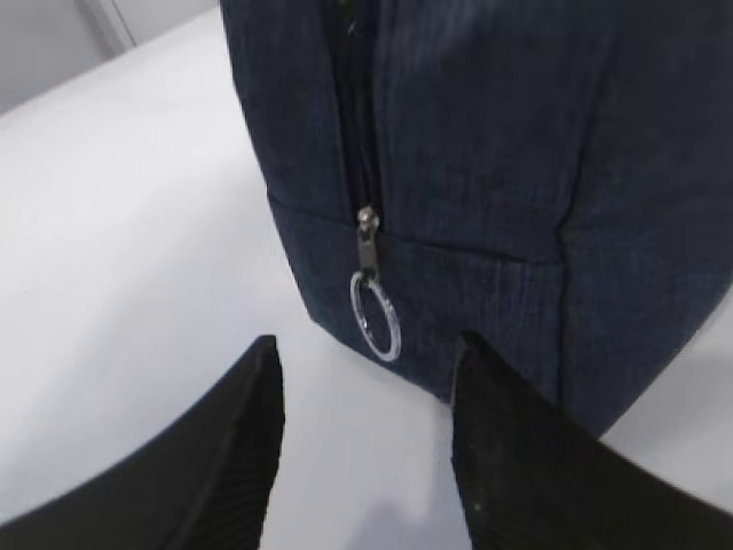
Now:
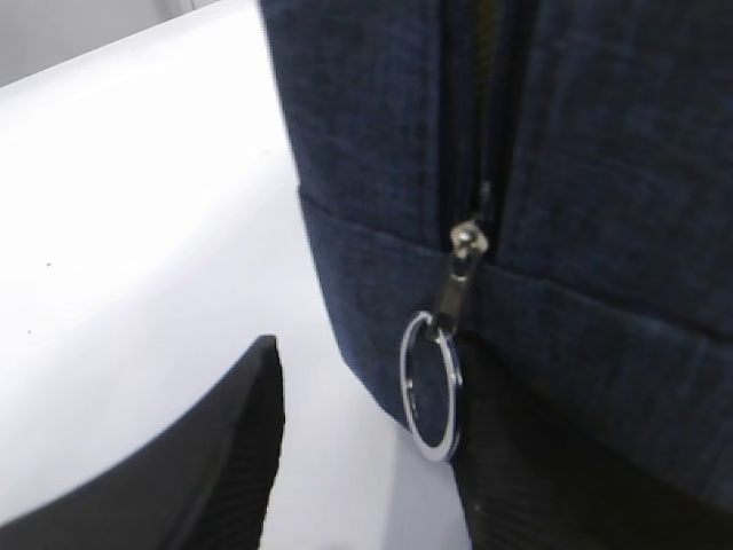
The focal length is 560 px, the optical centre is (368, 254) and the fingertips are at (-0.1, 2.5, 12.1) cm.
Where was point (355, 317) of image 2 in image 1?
[312, 277]
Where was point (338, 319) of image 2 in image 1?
[302, 280]
